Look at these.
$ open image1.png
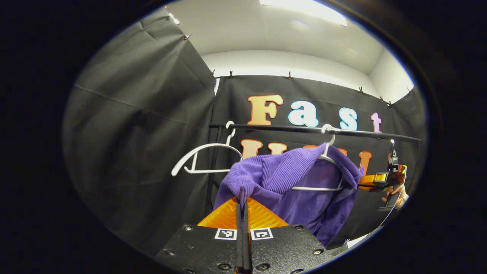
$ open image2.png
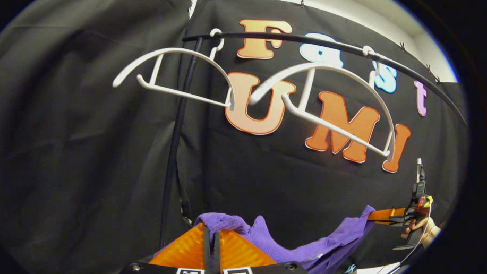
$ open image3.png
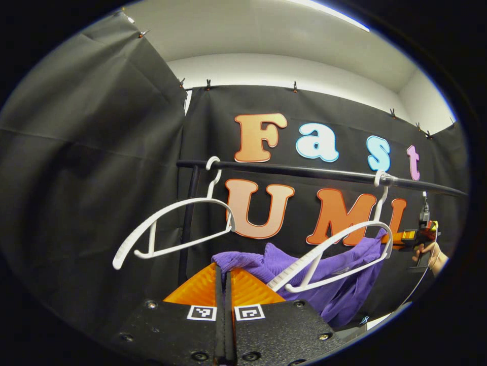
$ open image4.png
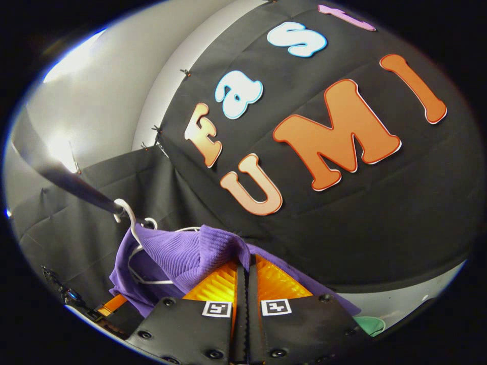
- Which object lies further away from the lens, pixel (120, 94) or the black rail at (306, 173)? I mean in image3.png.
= pixel (120, 94)
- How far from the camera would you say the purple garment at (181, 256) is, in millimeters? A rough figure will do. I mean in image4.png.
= 132
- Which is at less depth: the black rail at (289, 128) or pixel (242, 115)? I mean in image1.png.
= black rail at (289, 128)
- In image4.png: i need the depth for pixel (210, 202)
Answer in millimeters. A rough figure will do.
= 1033
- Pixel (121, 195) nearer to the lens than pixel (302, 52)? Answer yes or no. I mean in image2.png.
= yes
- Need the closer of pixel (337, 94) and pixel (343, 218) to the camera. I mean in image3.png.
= pixel (343, 218)
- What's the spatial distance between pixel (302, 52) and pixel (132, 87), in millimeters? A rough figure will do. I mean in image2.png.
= 747
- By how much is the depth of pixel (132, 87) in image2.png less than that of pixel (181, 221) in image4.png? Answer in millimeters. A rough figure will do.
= 459
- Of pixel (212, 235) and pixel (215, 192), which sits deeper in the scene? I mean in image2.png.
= pixel (215, 192)
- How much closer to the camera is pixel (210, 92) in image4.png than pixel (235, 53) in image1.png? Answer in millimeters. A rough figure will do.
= 1129
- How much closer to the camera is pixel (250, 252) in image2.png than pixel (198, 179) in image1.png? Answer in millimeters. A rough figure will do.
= 680
